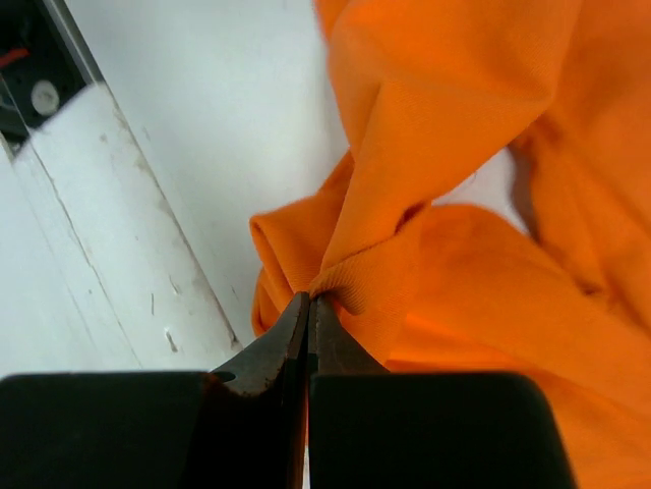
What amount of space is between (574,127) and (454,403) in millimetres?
265

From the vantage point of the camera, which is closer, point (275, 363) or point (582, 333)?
point (275, 363)

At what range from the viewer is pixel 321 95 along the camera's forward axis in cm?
30.1

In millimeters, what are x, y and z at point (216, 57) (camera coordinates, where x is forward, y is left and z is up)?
(324, 90, 154)

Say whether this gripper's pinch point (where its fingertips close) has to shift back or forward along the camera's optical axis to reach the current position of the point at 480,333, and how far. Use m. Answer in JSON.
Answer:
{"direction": "forward", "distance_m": 0.100}

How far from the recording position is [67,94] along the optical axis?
1.184ft

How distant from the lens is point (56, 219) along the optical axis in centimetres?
37.2

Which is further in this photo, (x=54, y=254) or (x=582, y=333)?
(x=54, y=254)

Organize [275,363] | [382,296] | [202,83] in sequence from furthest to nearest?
1. [202,83]
2. [382,296]
3. [275,363]

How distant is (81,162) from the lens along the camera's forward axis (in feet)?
1.188

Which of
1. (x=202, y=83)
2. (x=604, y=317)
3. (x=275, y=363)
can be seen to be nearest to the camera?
(x=275, y=363)

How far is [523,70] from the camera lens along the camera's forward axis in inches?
6.97

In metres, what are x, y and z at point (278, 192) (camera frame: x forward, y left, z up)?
(0.312, 0.038, 0.043)

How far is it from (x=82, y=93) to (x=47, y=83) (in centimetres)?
3.8

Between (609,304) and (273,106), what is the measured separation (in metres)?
0.270

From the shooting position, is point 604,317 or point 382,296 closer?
point 382,296

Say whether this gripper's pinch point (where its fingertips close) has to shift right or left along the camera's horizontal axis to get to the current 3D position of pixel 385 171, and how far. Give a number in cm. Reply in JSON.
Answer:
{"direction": "right", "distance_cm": 2.9}

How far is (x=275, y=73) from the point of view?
0.311 m

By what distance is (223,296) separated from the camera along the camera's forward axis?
327 mm

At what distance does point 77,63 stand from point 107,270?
7.43 inches

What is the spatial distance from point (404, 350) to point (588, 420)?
0.122 metres

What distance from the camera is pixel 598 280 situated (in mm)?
249

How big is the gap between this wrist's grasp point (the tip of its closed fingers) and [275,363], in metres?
0.068

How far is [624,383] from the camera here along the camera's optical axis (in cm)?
24.0

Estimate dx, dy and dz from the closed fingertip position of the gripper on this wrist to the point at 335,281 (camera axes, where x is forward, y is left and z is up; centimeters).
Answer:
(-0.7, -0.8, 0.7)

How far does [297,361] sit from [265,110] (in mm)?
267

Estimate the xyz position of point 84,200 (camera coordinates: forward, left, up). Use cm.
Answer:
(36.2, 22.1, 4.3)
